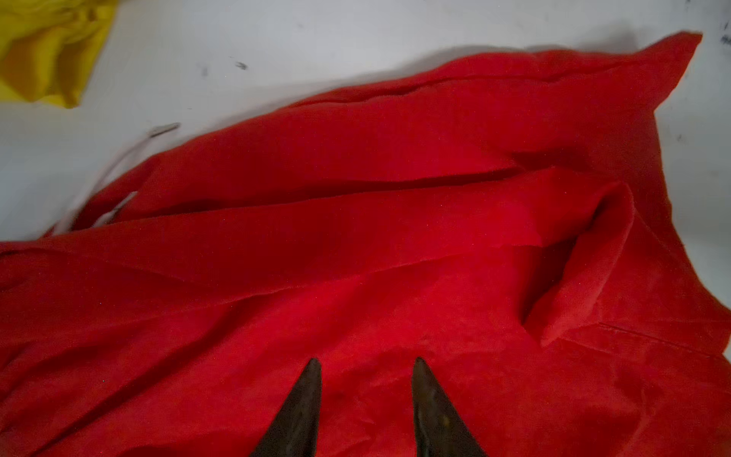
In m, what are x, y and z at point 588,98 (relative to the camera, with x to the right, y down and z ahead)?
(0.182, -0.094, 0.207)

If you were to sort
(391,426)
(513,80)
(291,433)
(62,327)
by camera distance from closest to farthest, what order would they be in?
(291,433) < (62,327) < (391,426) < (513,80)

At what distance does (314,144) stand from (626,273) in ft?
0.840

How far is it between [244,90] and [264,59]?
0.025 meters

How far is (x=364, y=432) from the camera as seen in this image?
0.165 m

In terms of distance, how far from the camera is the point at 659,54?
20.5cm

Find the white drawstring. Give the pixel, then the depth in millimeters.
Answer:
[122, 200], 151 millimeters

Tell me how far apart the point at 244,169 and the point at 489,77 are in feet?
0.605

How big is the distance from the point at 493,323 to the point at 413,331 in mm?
68

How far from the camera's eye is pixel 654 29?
23.9cm

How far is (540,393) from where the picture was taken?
0.204 m

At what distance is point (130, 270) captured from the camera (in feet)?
0.416

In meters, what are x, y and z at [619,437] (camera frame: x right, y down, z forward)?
(0.207, 0.162, 0.207)

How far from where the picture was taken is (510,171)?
189 millimetres

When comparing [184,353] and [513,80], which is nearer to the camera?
[184,353]

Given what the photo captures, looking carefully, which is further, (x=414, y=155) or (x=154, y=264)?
(x=414, y=155)

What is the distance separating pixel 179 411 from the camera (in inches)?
5.58

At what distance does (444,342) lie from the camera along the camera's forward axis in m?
0.196
